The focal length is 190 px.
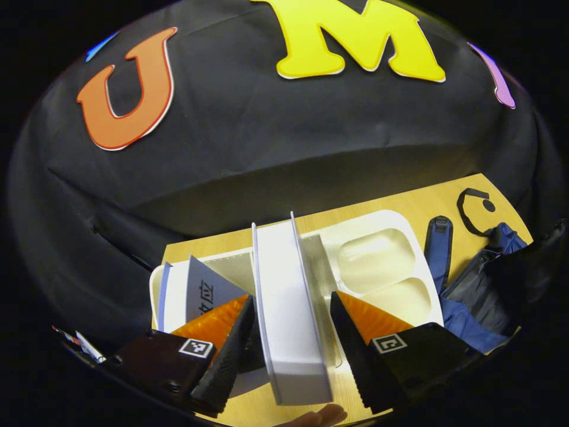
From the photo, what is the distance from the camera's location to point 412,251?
0.540 feet

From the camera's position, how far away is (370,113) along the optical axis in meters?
0.265

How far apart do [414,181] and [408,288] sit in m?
0.372

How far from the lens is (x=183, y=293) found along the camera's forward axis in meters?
0.118

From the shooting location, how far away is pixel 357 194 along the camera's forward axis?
42.0 centimetres

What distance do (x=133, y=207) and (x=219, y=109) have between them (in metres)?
0.364

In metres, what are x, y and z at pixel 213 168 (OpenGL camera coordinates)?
(-0.138, 0.099, -0.334)

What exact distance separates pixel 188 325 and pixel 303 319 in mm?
75

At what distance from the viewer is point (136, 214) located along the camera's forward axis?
1.311 ft

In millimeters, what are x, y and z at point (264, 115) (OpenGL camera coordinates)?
(-35, 184, -272)

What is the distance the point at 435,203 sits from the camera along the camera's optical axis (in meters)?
0.387

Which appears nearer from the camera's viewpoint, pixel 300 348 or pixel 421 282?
pixel 300 348

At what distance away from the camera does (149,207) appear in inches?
15.23

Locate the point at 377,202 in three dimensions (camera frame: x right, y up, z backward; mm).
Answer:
(239, 33, -440)

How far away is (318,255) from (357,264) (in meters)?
0.047

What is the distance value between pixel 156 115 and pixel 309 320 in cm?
39.7

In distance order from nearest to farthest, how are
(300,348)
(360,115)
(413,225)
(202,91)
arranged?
(300,348)
(202,91)
(360,115)
(413,225)

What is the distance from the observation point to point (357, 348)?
0.070m

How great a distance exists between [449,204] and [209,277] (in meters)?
0.571

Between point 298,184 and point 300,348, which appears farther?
point 298,184

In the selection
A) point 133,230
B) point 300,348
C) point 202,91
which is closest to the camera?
point 300,348

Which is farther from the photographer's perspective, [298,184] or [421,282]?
[298,184]

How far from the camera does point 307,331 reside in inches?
3.90
